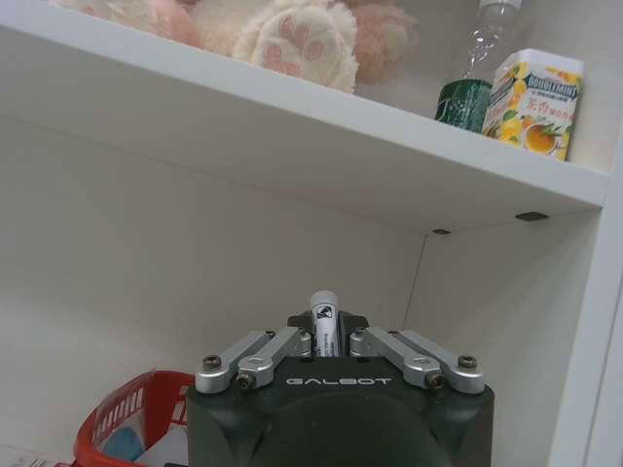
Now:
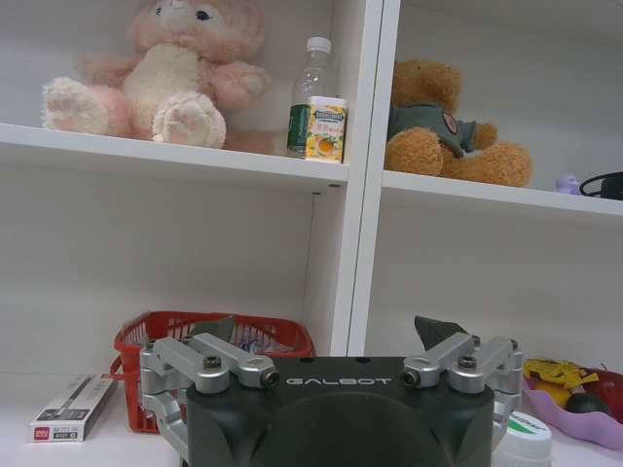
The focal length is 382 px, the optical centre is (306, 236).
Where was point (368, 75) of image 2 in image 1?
out of view
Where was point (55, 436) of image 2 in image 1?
out of view
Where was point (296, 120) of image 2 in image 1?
[456, 104]
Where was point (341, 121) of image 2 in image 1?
[572, 99]
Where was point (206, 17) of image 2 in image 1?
out of view
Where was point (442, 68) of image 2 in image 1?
out of view
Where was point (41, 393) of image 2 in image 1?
out of view
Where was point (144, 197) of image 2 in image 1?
[183, 195]
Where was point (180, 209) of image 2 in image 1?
[231, 222]
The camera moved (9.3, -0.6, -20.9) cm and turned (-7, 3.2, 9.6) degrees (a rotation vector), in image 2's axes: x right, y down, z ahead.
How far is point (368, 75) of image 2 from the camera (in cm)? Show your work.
In image 1: out of view, so can't triangulate
Estimated depth ≈ 40.8 cm
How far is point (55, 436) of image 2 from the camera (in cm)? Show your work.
In image 1: out of view, so can't triangulate
Estimated depth ≈ 43.1 cm
